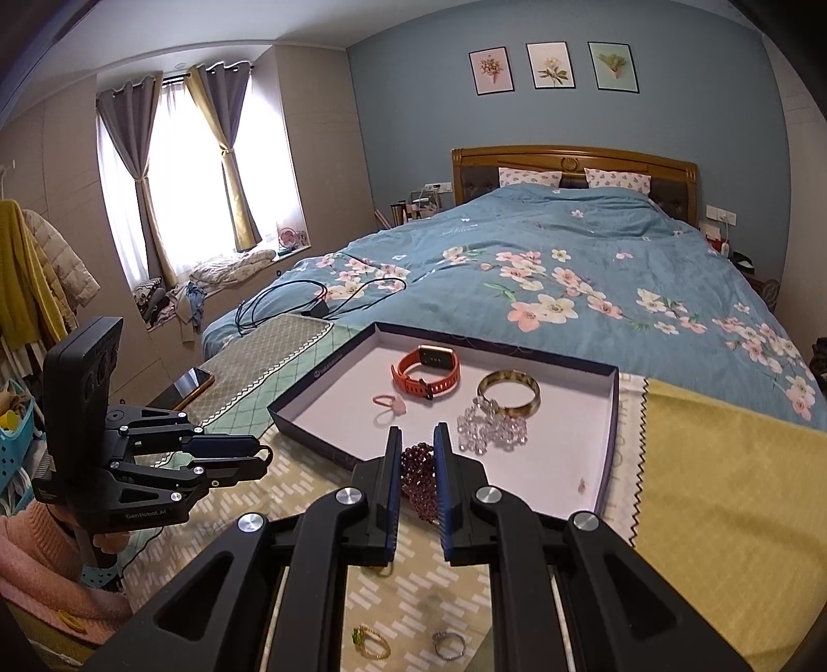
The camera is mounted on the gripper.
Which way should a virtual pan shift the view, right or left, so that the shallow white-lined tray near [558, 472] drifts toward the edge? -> left
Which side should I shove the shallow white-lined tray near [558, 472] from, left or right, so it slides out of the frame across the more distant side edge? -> right
